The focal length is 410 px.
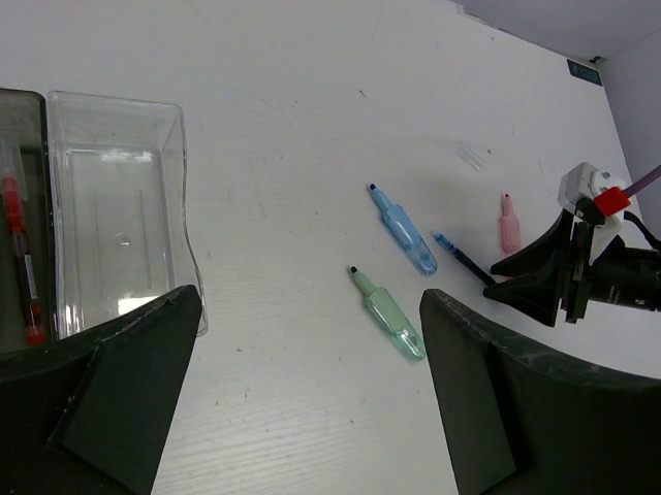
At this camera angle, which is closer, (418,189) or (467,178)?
(418,189)

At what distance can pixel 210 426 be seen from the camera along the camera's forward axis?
30.3 cm

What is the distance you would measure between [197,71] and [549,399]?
1.258ft

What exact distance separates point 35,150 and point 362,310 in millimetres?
294

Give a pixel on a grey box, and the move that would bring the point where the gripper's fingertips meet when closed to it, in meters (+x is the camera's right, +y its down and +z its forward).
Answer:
(21,206), offset (-0.199, -0.047, 0.122)

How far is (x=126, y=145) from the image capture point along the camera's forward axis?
1.036ft

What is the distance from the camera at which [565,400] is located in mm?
60

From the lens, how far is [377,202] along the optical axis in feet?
1.400

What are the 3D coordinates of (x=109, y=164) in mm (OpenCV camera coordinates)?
(-164, -67, 311)

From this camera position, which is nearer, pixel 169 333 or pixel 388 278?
pixel 169 333

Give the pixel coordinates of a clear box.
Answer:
(114,232)

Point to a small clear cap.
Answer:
(472,157)

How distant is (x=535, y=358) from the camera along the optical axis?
0.081m

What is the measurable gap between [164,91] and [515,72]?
537 mm

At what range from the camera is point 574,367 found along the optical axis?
0.075m

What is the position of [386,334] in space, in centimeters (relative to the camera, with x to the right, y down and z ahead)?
(6.3, 8.2, 39.8)

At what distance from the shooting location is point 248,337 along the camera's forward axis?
1.092ft

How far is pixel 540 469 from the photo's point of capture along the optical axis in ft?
0.233

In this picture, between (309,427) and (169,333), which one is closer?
(169,333)

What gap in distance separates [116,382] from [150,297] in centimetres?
22.6
